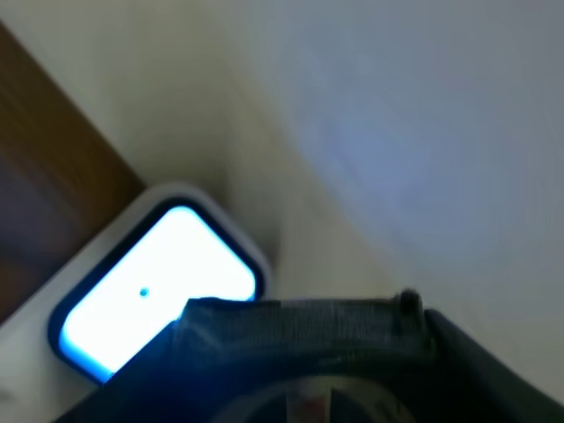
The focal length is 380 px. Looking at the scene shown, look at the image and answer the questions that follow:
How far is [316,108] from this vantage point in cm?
18.1

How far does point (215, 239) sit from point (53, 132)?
128 mm

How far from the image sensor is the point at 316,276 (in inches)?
9.84

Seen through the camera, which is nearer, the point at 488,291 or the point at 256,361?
the point at 256,361

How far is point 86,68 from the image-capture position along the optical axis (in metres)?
0.218

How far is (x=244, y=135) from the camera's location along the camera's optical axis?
0.674ft

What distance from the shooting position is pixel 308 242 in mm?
235

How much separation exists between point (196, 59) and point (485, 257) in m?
0.179

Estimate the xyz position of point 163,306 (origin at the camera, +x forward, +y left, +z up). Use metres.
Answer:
(0.165, 0.050, -0.040)

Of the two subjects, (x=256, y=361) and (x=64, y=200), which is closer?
(x=256, y=361)

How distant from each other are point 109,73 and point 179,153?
0.056 meters

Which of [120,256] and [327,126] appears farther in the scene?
[327,126]

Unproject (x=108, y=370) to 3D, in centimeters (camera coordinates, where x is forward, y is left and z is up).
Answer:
(15.0, 6.7, -6.2)

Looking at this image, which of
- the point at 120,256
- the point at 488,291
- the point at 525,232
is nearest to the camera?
the point at 120,256

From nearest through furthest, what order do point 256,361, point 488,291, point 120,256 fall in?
point 256,361 < point 120,256 < point 488,291

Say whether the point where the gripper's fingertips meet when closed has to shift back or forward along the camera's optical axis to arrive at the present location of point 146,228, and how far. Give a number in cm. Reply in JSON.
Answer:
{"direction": "forward", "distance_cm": 6.8}

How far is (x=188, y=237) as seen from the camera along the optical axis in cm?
17.5

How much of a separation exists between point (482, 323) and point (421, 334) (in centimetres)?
17.5

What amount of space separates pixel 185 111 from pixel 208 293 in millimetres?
100

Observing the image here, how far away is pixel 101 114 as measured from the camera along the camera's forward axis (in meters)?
0.235

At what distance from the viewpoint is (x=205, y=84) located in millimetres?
195

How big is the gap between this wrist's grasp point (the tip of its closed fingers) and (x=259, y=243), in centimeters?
15.9

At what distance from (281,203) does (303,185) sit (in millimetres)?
21

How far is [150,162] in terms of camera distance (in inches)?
9.66

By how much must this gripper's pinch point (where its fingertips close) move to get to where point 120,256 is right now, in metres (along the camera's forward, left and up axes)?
(0.061, 0.068, 0.016)

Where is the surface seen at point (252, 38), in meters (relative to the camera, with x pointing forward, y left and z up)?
(0.172, 0.013, 0.079)

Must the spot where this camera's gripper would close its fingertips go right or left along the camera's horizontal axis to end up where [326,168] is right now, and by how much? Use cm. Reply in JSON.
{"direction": "right", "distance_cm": 2.0}
